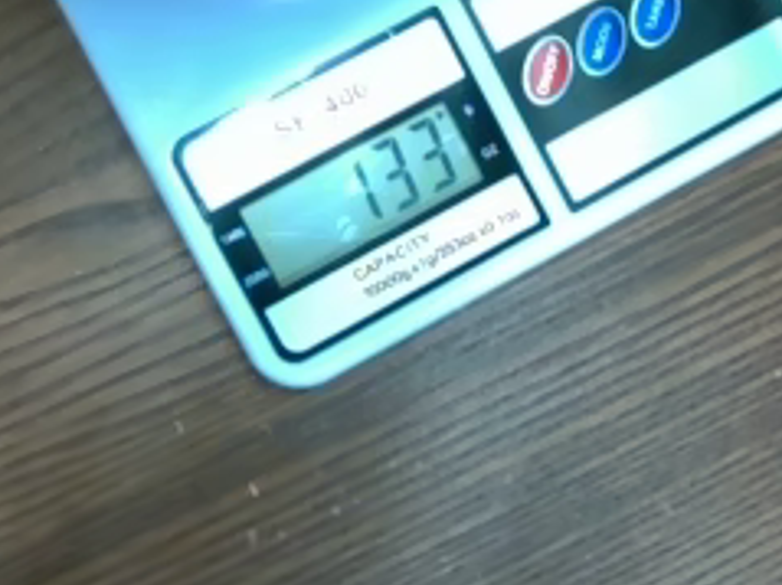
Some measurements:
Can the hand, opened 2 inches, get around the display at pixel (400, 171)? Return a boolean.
true
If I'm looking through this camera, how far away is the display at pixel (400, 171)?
23.7 centimeters
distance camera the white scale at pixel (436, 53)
23.7 centimeters
